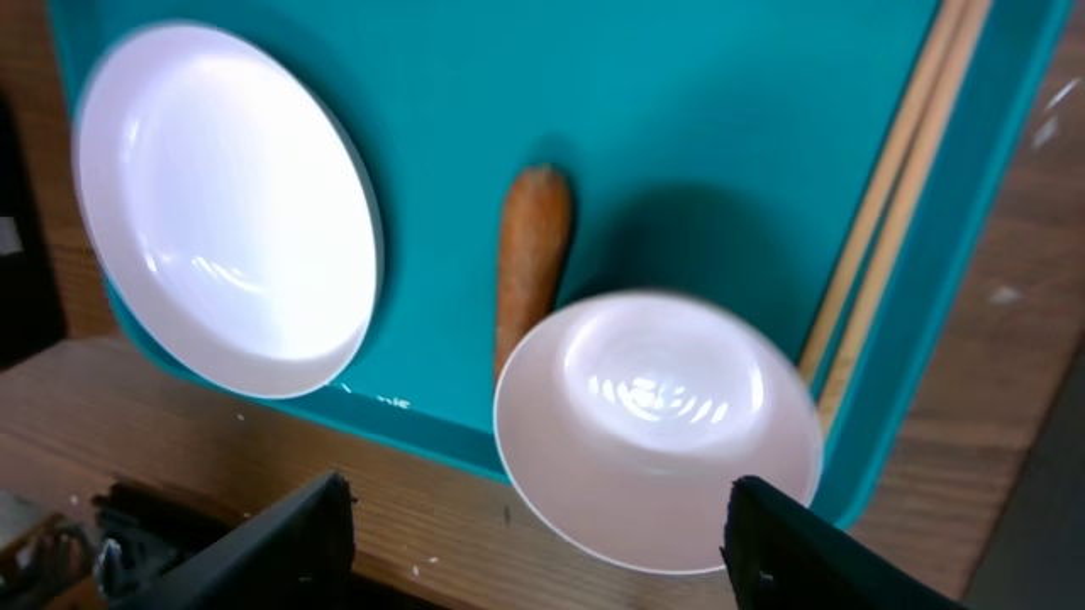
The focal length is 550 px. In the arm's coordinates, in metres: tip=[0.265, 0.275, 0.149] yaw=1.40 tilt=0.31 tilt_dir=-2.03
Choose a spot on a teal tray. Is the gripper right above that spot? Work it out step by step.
Teal tray: pixel (706, 104)
Going straight down, the gripper lands at: (633, 301)
Error right in the picture ≈ 0.017 m
Error up in the picture ≈ 0.066 m
Picture right, in the arm's axes = (cos(yaw), sin(yaw)) = (cos(1.40), sin(1.40)) = (0.170, 0.985)
Picture up, in the arm's axes = (-sin(yaw), cos(yaw)) = (-0.985, 0.170)
Move = error right × picture right + error up × picture up = 0.017 × (0.170, 0.985) + 0.066 × (-0.985, 0.170) = (-0.062, 0.028) m
New position = tip + move = (0.265, 0.275) + (-0.062, 0.028) = (0.203, 0.303) m
Distance to move = √((-0.062)² + 0.028²) = 0.068 m
Lined up (within 0.02 m)? 0.068 ≥ 0.02, so no
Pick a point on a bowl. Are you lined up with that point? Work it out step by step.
Bowl: pixel (228, 204)
Going straight down, the gripper lands at: (633, 301)
Error right in the picture ≈ -0.220 m
Error up in the picture ≈ 0.017 m
Picture right, in the arm's axes = (cos(yaw), sin(yaw)) = (cos(1.40), sin(1.40)) = (0.170, 0.985)
Picture up, in the arm's axes = (-sin(yaw), cos(yaw)) = (-0.985, 0.170)
Move = error right × picture right + error up × picture up = -0.220 × (0.170, 0.985) + 0.017 × (-0.985, 0.170) = (-0.054, -0.214) m
New position = tip + move = (0.265, 0.275) + (-0.054, -0.214) = (0.211, 0.061) m
Distance to move = √((-0.054)² + (-0.214)²) = 0.221 m
Lined up (within 0.02 m)? 0.221 ≥ 0.02, so no
